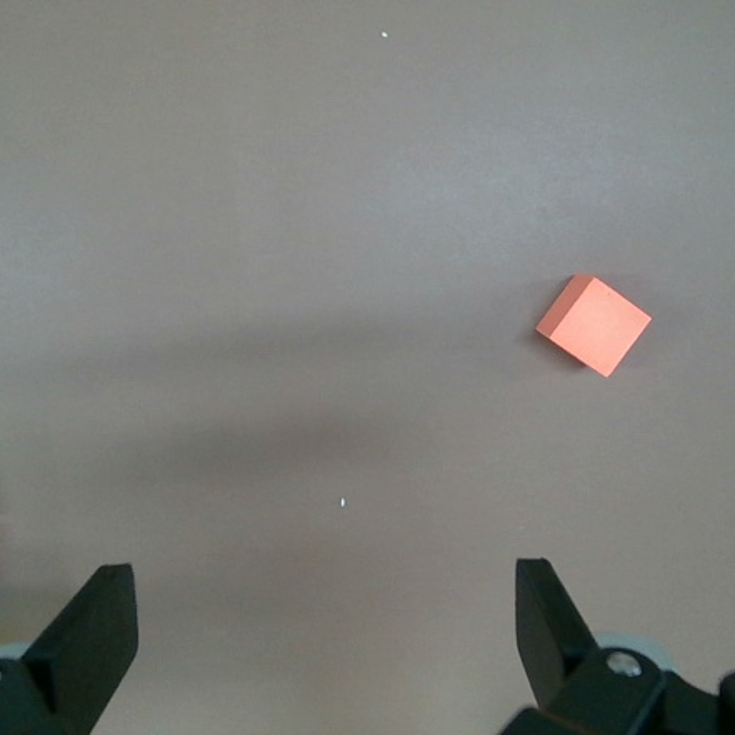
the orange cube left-right relation to gripper: right
forward distance from the jaw tips along the gripper's axis to the orange cube (meters): 0.37
